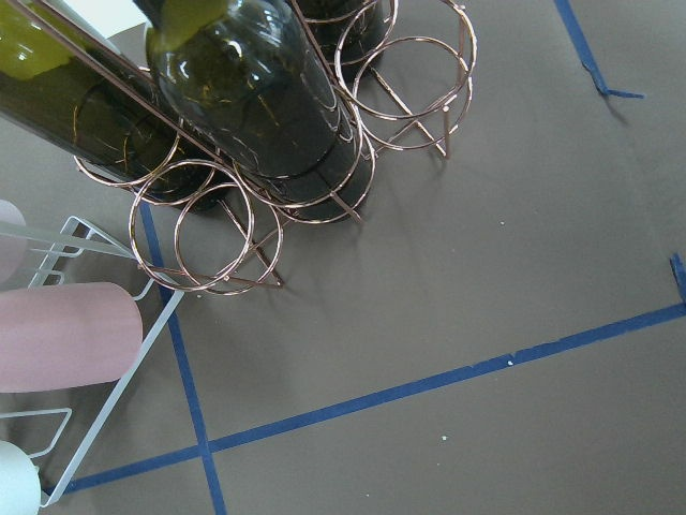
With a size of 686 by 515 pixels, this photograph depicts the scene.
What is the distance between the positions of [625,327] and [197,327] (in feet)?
1.15

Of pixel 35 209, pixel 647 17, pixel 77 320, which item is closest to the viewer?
pixel 77 320

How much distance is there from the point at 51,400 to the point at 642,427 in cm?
50.2

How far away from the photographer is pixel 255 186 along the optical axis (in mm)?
342

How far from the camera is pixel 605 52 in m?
0.40

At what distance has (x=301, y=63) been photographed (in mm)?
235

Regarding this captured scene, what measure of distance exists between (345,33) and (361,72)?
0.05m

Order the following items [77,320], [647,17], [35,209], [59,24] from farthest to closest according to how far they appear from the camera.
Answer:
1. [35,209]
2. [647,17]
3. [77,320]
4. [59,24]

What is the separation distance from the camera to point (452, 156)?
0.41m

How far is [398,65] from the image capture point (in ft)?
1.42

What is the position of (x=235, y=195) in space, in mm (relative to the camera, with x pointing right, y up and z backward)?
(-97, 57, -448)

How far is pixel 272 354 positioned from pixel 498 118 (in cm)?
27.4

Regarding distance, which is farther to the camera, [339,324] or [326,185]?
[339,324]

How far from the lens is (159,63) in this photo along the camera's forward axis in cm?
21.5

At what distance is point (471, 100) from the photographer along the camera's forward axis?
41.7cm

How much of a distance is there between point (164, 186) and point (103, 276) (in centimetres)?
14.0

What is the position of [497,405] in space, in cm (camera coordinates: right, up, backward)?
(12.1, -11.3, -38.7)

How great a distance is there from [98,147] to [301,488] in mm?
303

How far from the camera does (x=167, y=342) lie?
44.6 cm

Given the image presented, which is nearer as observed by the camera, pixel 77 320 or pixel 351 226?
pixel 77 320

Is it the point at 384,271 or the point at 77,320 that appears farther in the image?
the point at 384,271

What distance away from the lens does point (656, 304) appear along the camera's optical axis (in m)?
0.37

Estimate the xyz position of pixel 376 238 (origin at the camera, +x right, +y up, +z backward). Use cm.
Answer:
(2.8, 1.8, -42.0)
